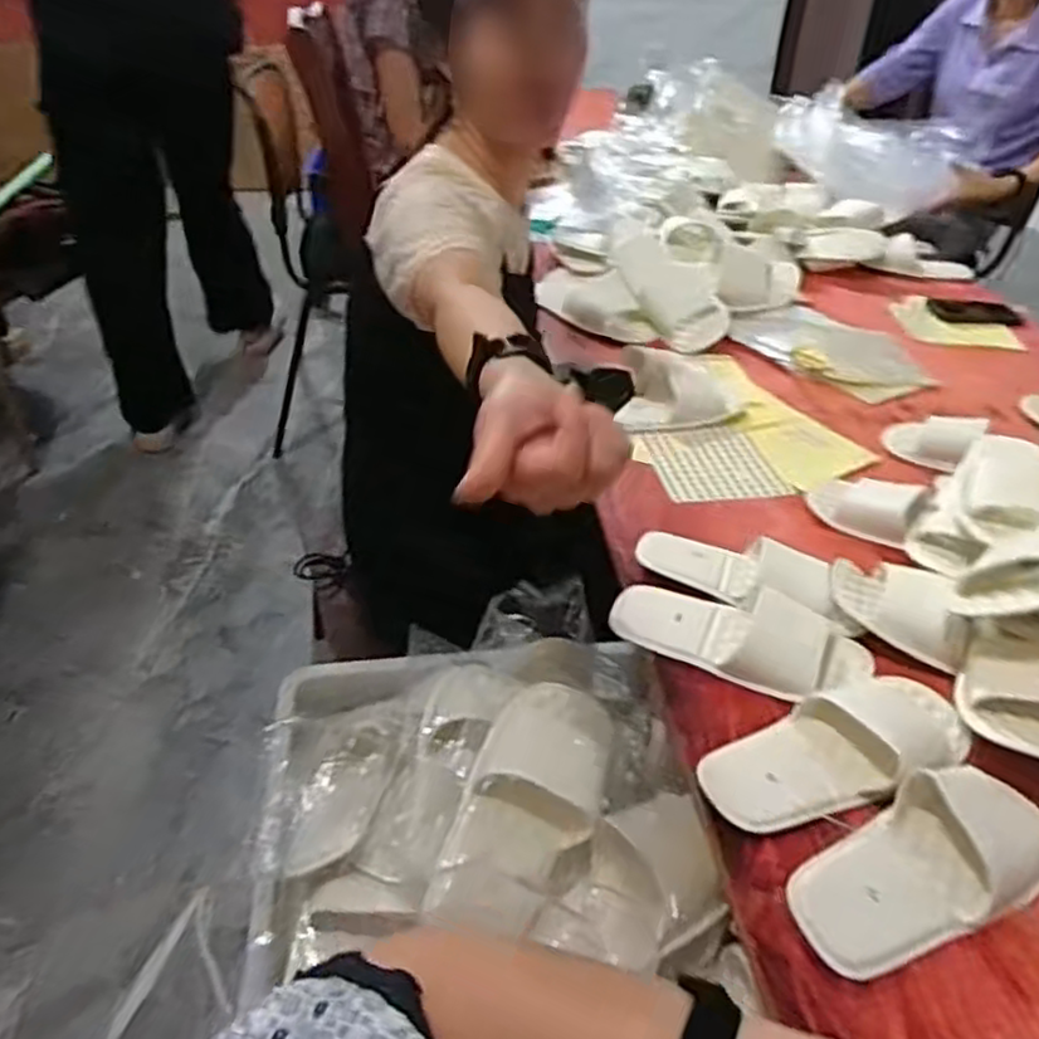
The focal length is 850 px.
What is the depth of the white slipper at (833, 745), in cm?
68.2
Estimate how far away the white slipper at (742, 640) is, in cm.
77.4
